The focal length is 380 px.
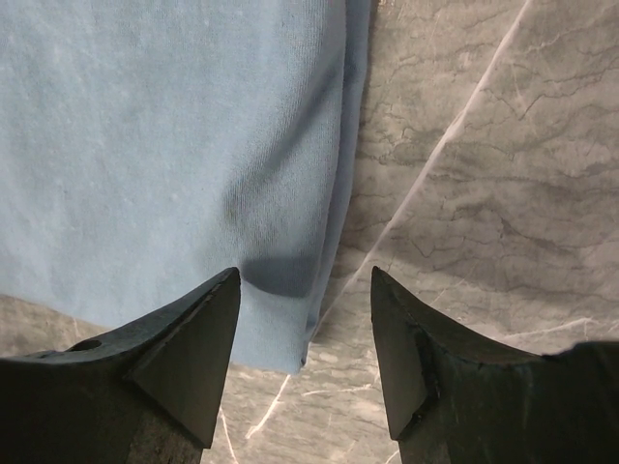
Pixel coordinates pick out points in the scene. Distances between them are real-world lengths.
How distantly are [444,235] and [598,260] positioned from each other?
53 millimetres

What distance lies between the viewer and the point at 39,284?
224 mm

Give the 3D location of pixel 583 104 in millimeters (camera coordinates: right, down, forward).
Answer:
(82, -39, 116)

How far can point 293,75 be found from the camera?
0.123 meters

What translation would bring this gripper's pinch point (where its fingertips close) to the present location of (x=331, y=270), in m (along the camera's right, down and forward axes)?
(0.012, 0.000, 0.028)

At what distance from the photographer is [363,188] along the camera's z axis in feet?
0.504

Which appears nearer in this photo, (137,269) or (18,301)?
(137,269)

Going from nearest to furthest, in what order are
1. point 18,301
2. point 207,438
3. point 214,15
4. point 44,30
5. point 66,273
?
point 207,438 → point 214,15 → point 44,30 → point 66,273 → point 18,301

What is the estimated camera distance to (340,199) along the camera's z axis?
151mm

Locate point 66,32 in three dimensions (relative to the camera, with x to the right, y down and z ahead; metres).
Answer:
(-0.101, -0.080, 0.152)

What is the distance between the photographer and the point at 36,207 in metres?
0.201

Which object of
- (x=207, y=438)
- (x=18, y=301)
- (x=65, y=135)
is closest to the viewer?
(x=207, y=438)

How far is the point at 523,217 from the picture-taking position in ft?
0.450

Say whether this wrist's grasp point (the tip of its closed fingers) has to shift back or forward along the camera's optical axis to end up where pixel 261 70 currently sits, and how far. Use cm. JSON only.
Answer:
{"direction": "back", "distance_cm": 2.0}

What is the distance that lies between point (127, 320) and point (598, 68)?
0.235 metres

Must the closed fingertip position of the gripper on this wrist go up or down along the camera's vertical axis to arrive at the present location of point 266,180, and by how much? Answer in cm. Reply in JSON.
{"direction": "up", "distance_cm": 3.7}

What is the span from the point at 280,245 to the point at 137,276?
0.094 m

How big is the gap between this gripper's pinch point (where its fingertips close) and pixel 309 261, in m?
0.006

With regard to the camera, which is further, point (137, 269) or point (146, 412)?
point (137, 269)

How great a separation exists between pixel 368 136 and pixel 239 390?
7.28 inches

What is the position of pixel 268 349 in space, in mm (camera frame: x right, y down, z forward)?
(-22, 54, 173)

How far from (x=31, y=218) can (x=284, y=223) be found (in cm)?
15.6

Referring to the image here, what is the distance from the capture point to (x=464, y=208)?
0.143m

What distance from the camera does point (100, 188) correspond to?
0.610ft

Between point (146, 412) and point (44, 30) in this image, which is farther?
point (44, 30)

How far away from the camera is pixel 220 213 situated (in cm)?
15.4

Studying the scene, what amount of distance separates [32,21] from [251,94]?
10.2 centimetres
